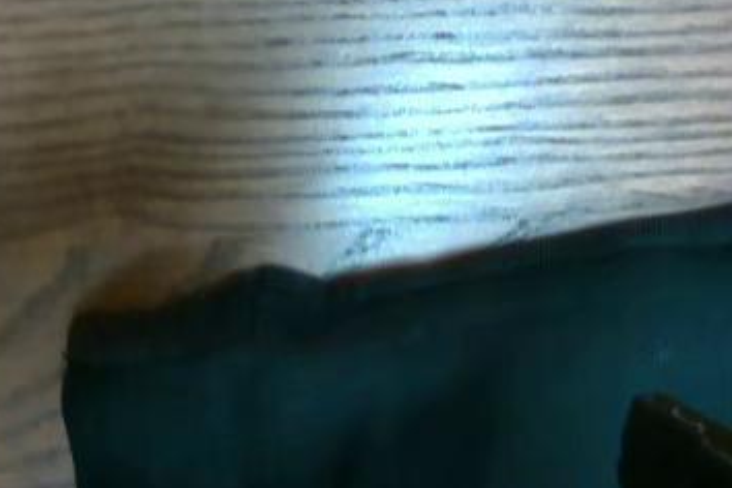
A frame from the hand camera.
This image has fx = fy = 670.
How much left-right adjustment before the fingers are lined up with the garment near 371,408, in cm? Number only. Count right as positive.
1.5
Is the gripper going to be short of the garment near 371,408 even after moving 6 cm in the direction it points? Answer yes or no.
No
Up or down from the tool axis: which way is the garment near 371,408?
down
